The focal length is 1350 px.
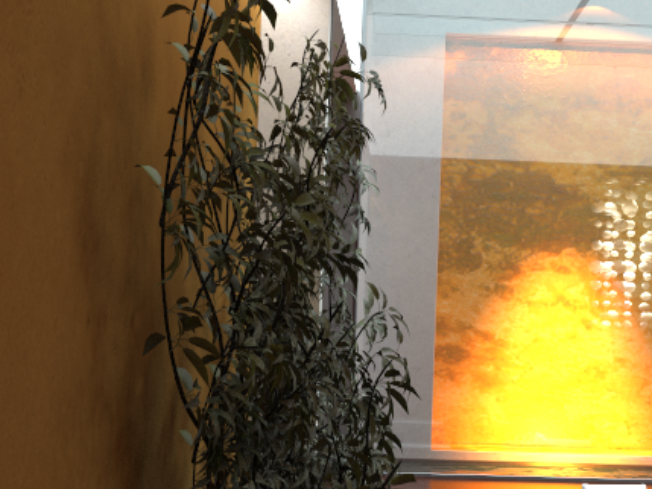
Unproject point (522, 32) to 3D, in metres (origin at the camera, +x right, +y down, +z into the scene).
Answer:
(1.27, -1.37, 8.72)

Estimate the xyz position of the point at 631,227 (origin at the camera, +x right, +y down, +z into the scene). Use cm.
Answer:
(199, -12, 864)

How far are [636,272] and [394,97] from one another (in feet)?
6.34

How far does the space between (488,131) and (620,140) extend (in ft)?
2.83

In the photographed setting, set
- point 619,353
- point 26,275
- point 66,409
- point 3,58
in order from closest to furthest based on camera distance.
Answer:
point 3,58, point 26,275, point 66,409, point 619,353

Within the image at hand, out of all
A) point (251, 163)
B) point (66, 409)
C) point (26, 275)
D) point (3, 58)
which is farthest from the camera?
point (251, 163)

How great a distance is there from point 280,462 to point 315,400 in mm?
160

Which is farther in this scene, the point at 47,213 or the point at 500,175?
the point at 500,175

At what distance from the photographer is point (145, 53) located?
114 inches

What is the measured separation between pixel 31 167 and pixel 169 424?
1.37 m

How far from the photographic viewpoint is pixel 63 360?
2.25 m

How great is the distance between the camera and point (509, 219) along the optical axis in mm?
8683

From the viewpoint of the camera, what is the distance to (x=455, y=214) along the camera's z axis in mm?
8708

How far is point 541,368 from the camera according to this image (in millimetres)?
8648

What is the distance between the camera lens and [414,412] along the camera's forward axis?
8680 millimetres

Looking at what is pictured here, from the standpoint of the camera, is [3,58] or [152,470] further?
[152,470]

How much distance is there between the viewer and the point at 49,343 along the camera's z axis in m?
2.16

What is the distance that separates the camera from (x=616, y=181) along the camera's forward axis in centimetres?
865

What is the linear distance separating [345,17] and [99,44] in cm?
408

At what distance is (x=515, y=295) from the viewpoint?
28.4 ft

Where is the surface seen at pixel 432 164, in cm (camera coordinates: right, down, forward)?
(69, -51, 872)

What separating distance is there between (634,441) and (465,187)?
1989 mm

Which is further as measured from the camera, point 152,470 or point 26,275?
point 152,470
